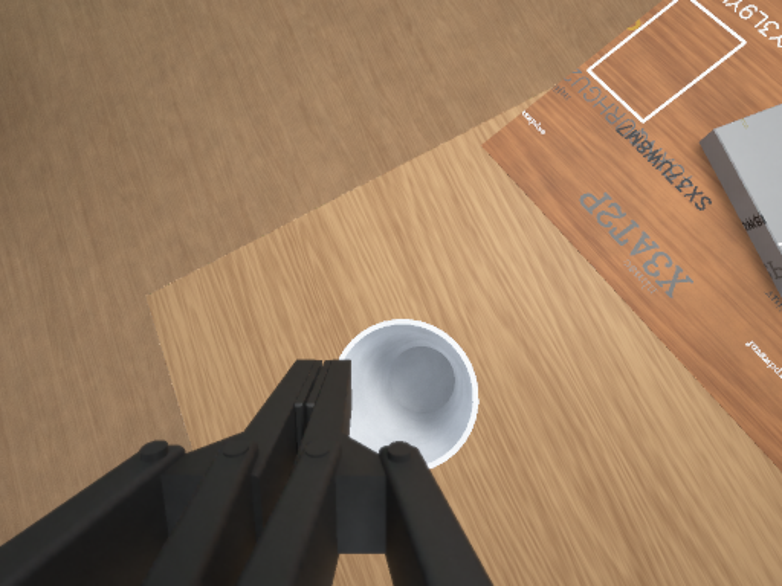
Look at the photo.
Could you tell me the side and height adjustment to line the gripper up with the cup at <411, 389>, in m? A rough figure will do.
right 0.04 meters, down 0.10 meters

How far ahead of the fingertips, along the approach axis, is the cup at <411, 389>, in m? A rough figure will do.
0.19 meters

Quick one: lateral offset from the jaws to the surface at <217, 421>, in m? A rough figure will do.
left 0.14 meters

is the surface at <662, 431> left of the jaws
no

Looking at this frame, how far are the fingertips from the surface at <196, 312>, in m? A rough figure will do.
0.31 meters

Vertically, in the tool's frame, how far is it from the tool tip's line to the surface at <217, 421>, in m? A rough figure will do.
down 0.14 meters

